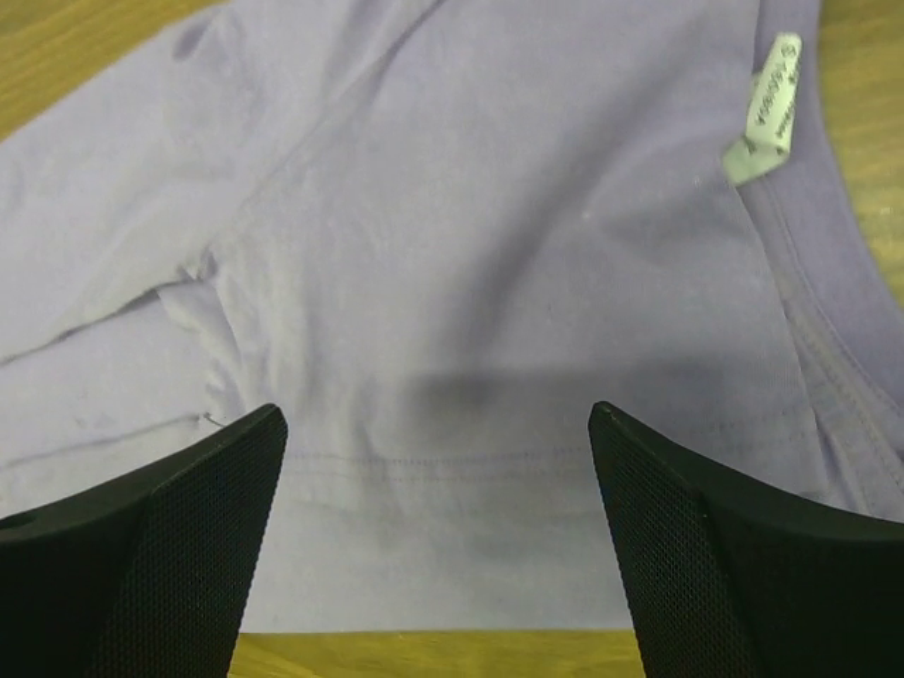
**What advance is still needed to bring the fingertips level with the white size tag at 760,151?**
about 2.1 inches

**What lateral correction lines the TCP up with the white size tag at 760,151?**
3.5 inches right

